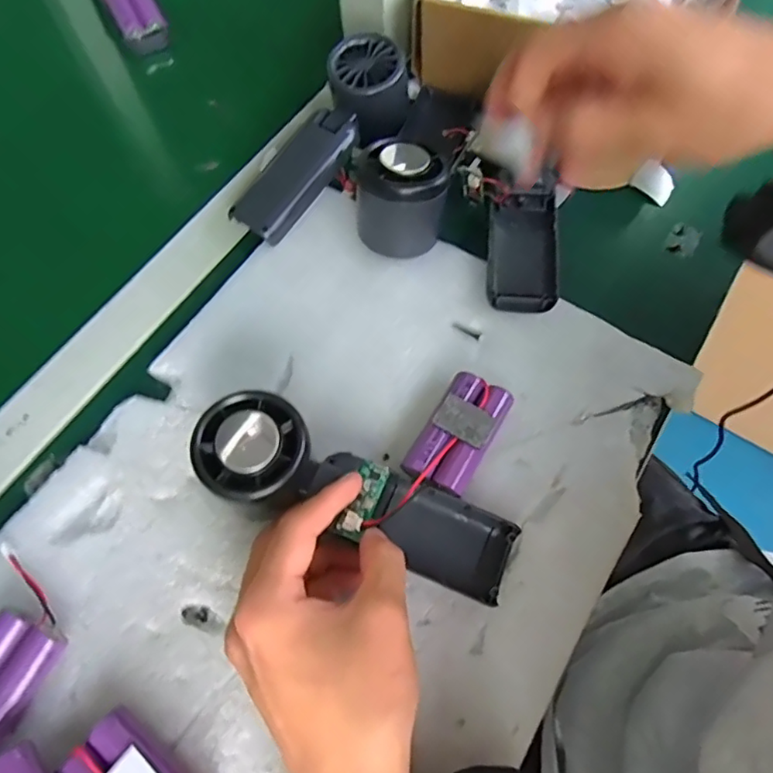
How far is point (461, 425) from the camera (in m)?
0.300
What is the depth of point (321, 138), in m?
0.363
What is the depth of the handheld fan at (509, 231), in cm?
35.0
